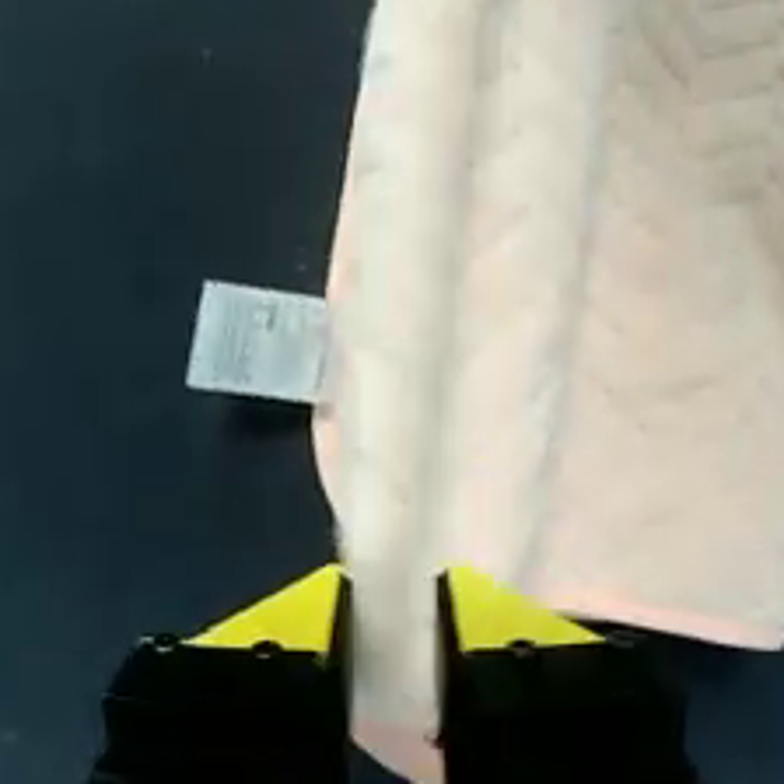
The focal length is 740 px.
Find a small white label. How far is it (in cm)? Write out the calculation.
Position in the image: (264, 337)
Opposite edges: (252, 398), (267, 290)
Size in pixels = sqrt((267 - 252)**2 + (398 - 290)**2) = 109 px
Real size ~ 3.3 cm
Distance = focal length * real size / size in pixels = 740 * 3.3 / 109 = 22.4 cm
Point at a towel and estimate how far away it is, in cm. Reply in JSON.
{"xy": [600, 257], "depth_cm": 16.2}
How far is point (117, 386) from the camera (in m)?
0.225
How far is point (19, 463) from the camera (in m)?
0.226
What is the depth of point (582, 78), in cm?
16.0
